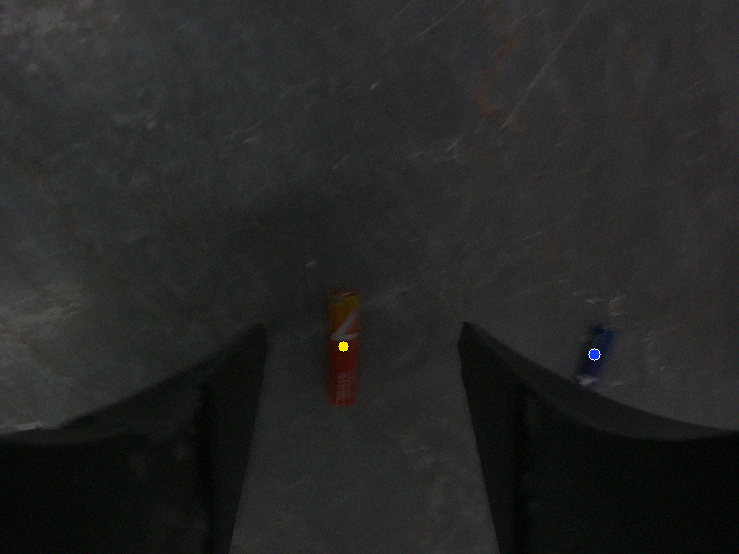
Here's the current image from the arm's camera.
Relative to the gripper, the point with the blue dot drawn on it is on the right.
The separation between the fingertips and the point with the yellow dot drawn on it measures 0.013 m.
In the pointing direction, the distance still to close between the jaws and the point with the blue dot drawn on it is 0.029 m.
